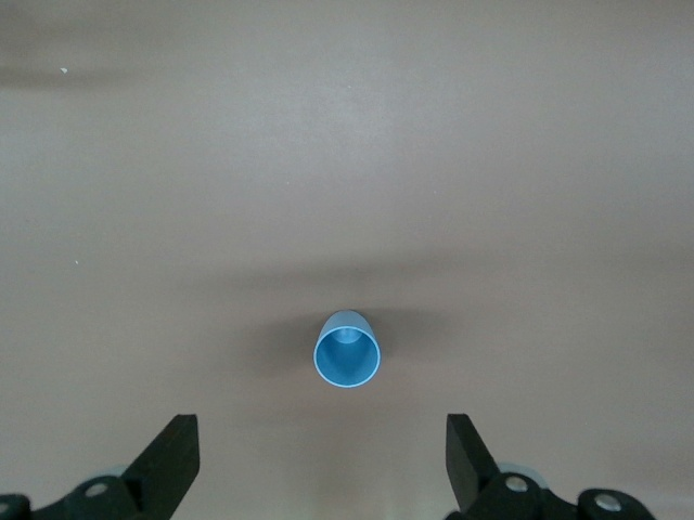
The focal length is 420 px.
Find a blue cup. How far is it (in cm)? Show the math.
Pixel: (348, 352)
Edges: (337, 386), (361, 315)
Span in the image = √((361 - 337)² + (386 - 315)²) = 75 px
True span ≈ 9.6 cm
Depth = focal length · true span / span in the image = 420 · 9.6 / 75 = 53.8 cm
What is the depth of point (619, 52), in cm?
51.3
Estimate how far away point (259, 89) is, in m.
0.515
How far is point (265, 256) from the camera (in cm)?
56.6
